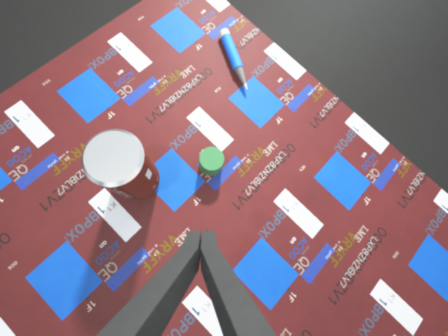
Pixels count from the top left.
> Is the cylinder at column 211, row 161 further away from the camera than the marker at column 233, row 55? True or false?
false
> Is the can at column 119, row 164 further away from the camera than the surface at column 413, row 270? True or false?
false
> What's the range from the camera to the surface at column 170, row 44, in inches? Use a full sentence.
From the lens, the surface at column 170, row 44 is about 17.7 in away.
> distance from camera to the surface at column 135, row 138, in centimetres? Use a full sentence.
From the viewpoint of this photo, the surface at column 135, row 138 is 27.5 cm away.
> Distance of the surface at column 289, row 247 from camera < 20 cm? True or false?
false
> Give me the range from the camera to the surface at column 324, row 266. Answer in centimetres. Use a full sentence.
The range from the camera to the surface at column 324, row 266 is 37.9 cm.
